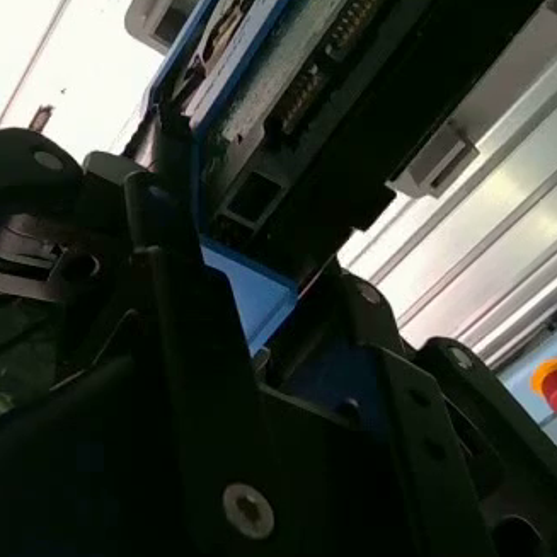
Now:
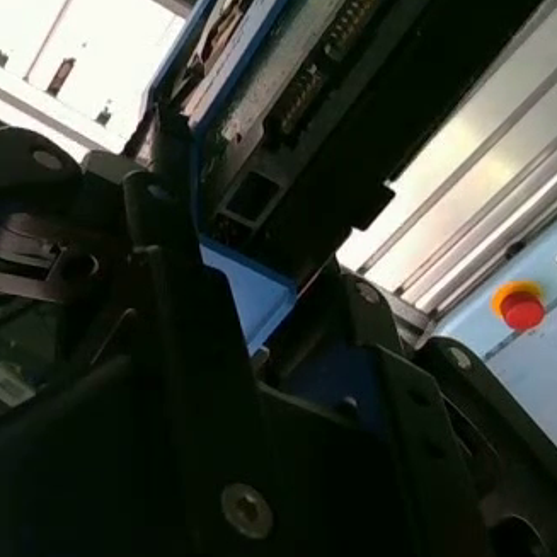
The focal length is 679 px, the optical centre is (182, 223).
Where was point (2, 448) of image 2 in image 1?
on the gripper
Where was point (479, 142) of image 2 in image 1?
[525, 195]
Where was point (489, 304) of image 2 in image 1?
[528, 381]
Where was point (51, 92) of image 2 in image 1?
hidden
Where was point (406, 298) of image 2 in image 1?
hidden
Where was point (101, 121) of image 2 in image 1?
hidden
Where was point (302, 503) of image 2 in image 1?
on the gripper
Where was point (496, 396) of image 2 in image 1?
on the gripper
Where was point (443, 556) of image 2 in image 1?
on the gripper
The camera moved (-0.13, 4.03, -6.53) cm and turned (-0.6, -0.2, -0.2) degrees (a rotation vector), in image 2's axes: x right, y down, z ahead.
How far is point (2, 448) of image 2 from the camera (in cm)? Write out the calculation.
Match in image 1: it moves with the camera, so can't triangulate
Depth ≈ 6.6 cm
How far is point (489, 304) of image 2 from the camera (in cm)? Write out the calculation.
Match in image 1: (528, 381)
Lens distortion: small
Corrected for the turn = (528, 381) rotated by (0.6, 0.2, 0.2) degrees = (530, 375)
Disparity in y = 375 - 304 = 71 px
Pixels from centre = 375 - 223 = 152 px
Depth = (focal length · move down - pixels from centre · move ahead) / disparity = (679 · 4.03 - 152 · (-6.53)) / 71 = (2736.37 - (-992.56)) / 71 = 3728.93 / 71 = 52.5 cm
